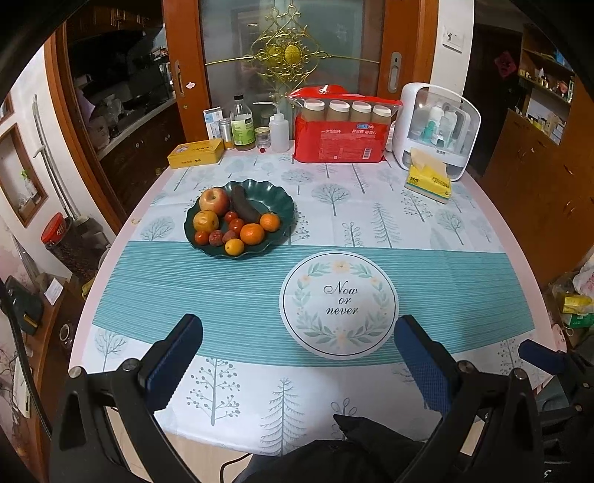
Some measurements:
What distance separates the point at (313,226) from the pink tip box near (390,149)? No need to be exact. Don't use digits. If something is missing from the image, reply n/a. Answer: n/a
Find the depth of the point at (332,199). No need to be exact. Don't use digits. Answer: Twenty-one inches.
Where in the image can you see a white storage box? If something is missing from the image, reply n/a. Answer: (434,130)
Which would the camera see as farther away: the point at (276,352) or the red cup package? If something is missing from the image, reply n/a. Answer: The red cup package.
